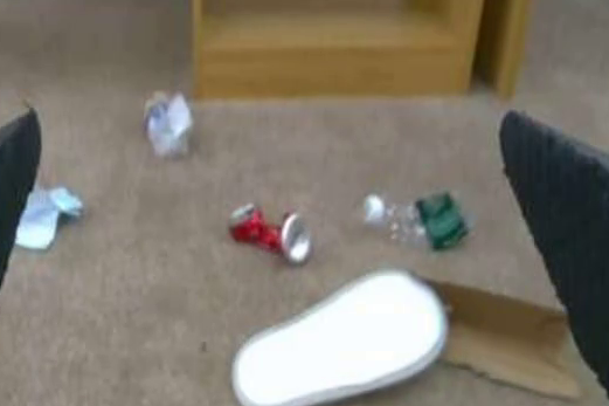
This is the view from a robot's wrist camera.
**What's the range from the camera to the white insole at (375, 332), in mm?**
643

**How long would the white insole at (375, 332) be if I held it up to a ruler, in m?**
0.252

